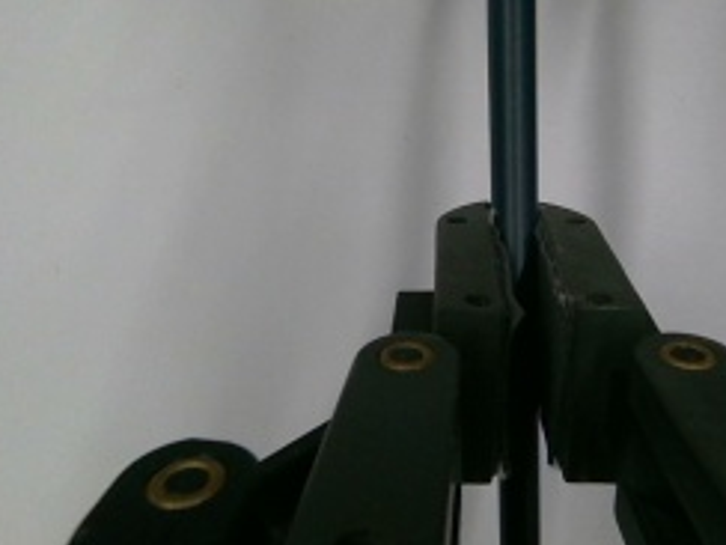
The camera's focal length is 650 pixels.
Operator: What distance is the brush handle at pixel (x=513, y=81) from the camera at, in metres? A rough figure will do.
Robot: 0.09
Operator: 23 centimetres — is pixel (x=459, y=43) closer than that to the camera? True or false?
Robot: true
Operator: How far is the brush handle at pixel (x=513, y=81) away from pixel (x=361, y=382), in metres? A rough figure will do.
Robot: 0.05
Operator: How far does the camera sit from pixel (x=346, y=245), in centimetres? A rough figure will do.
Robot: 15
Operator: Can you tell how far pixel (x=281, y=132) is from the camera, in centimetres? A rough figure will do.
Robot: 17
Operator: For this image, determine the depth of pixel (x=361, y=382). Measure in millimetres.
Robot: 68
